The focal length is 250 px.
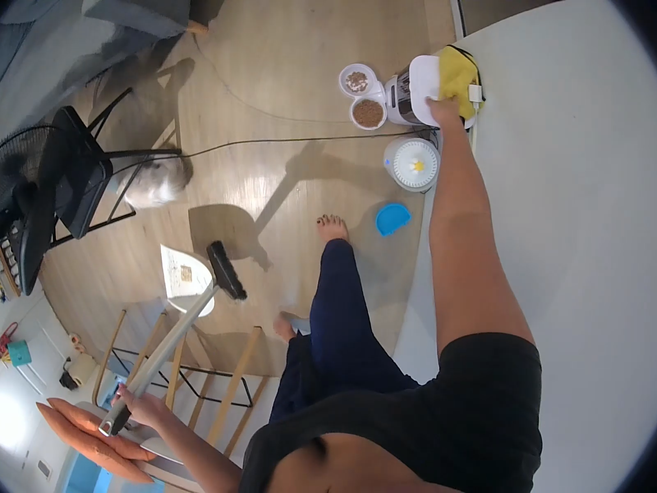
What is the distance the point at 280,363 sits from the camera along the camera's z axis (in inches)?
55.00

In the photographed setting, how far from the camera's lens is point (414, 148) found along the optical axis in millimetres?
759

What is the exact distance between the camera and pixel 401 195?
0.943 m

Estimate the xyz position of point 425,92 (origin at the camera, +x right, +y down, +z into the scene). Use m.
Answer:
(0.234, -0.358, 0.480)

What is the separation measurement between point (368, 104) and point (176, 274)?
3.181ft

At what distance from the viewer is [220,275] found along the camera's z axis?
2.852 feet

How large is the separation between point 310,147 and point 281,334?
93.9cm

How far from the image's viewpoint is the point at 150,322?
52.48 inches

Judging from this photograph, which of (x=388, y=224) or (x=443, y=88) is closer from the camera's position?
(x=443, y=88)

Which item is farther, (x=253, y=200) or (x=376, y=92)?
(x=253, y=200)

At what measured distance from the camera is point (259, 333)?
131.5 centimetres

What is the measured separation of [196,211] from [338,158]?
0.646 m

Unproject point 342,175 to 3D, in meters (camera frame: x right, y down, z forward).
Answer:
(0.055, -0.271, 0.934)

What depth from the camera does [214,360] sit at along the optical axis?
143.2 centimetres

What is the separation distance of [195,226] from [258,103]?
60.5 cm

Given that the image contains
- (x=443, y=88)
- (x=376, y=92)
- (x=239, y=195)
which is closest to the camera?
(x=443, y=88)

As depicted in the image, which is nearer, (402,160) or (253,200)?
(402,160)

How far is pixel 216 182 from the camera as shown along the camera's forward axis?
94.3 centimetres

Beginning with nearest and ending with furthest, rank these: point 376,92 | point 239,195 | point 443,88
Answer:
point 443,88
point 376,92
point 239,195

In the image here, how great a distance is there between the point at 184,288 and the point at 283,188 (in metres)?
0.572

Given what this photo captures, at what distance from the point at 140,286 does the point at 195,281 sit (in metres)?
0.710

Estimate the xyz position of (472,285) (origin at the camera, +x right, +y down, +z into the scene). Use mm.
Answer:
(137, 36, 210)

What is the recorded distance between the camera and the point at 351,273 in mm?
820
